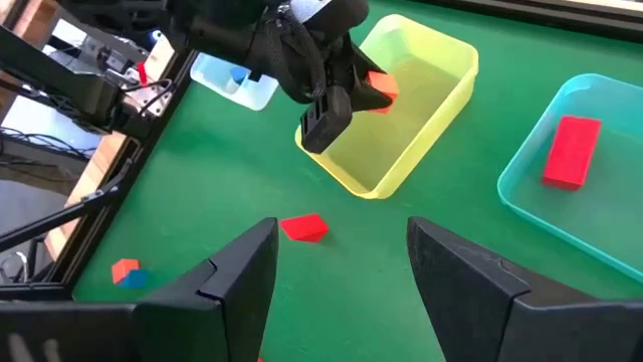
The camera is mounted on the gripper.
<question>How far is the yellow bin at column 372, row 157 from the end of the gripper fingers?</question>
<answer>~12.8 in</answer>
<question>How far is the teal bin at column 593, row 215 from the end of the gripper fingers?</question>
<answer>~12.4 in</answer>
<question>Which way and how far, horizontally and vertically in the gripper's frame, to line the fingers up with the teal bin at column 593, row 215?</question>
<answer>right by 9.7 in; down by 3.4 in</answer>
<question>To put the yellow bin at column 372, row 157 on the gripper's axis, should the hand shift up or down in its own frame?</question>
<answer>down</answer>
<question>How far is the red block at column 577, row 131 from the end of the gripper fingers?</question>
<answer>~11.7 in</answer>
